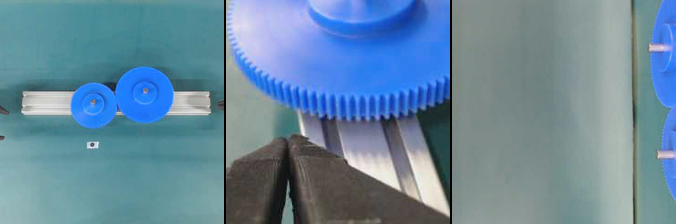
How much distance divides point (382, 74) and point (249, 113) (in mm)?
97

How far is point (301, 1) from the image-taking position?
0.334 m

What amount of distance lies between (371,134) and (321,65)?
0.158ft

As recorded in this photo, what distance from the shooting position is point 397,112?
0.291 metres

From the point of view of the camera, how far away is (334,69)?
0.972ft

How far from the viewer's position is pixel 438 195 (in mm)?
287

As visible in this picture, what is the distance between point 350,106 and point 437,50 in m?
0.053

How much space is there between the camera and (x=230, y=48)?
396 mm

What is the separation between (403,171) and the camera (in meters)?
0.304

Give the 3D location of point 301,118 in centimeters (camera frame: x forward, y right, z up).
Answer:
(32.7, -2.0, -0.4)

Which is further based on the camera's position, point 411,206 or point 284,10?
point 284,10

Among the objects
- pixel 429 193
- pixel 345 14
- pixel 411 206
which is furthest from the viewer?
pixel 345 14

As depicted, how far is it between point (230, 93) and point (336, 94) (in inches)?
4.04

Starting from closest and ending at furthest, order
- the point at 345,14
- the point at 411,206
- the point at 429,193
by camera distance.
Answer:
the point at 411,206 → the point at 429,193 → the point at 345,14

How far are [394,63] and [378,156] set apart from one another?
0.159 ft

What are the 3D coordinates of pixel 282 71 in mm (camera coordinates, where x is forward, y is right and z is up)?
(298, -28, 21)

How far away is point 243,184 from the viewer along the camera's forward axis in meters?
0.111

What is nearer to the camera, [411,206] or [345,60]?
[411,206]

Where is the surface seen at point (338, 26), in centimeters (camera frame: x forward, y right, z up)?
(30.8, 0.0, 4.4)

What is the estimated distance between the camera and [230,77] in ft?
1.229

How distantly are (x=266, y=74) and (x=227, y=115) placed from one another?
0.066 m

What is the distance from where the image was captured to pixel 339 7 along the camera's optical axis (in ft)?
1.030

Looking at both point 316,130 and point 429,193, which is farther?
point 316,130
